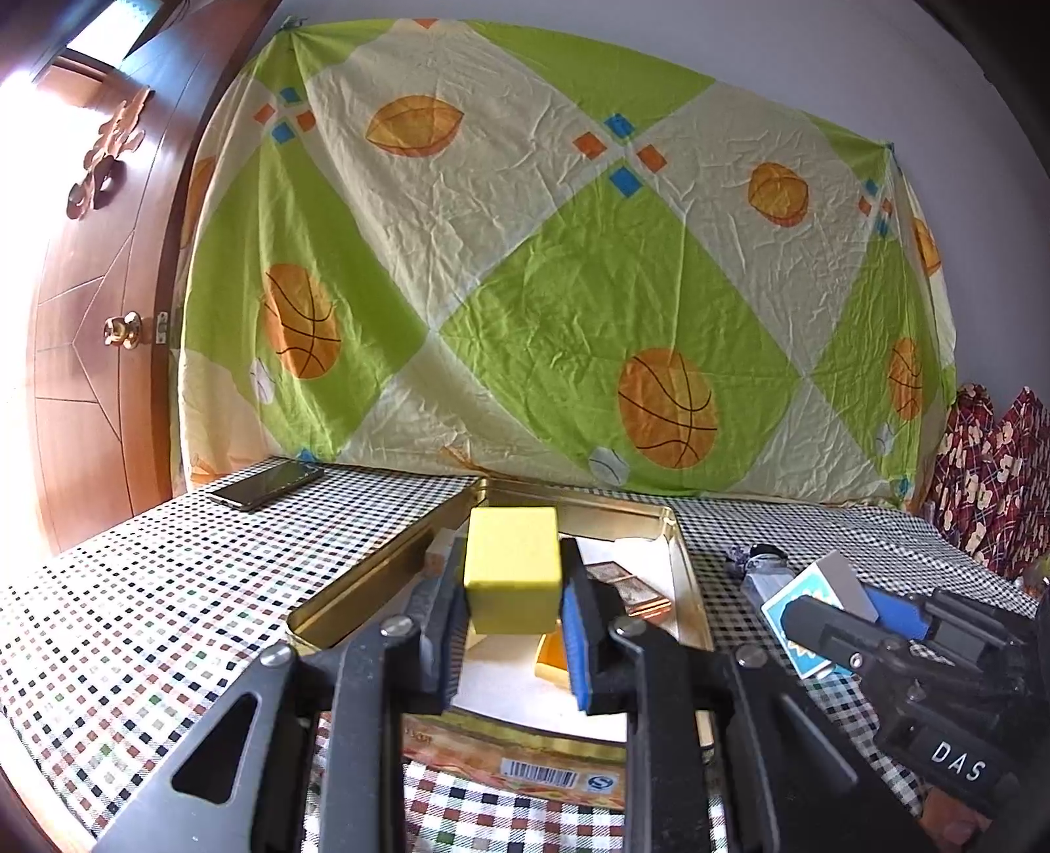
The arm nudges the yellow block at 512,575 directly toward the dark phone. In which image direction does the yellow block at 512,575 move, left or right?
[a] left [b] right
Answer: a
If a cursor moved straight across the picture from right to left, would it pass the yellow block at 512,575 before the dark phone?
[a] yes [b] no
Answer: a
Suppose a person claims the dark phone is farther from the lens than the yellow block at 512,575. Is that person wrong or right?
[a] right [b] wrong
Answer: a
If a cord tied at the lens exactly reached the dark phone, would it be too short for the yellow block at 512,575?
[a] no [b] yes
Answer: a
